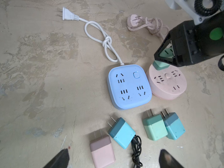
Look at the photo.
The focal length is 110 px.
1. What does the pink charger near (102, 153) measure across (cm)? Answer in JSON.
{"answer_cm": 4.0}
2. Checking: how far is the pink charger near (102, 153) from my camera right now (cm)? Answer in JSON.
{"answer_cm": 19.9}
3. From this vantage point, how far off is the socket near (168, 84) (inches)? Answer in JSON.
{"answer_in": 10.8}
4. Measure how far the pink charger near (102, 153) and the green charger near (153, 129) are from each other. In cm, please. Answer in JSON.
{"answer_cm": 11.7}
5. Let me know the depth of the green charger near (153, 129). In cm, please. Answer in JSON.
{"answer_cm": 23.4}
